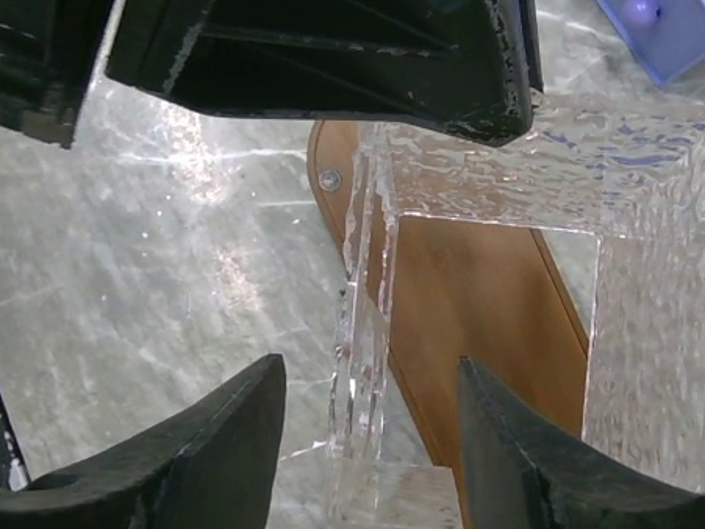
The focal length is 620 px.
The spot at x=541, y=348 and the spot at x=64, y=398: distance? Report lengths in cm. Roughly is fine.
Straight line: 28 cm.
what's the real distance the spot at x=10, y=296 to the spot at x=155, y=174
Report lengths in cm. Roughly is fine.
Around 11 cm.
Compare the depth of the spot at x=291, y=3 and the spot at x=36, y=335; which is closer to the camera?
It looks like the spot at x=291, y=3 is nearer.
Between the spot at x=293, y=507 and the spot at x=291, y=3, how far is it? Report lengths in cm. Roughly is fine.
About 31 cm apart.
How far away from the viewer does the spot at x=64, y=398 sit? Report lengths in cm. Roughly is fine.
37 cm.
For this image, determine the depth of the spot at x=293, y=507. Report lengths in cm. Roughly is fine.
35 cm.
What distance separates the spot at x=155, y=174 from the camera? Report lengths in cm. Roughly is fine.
The depth is 37 cm.
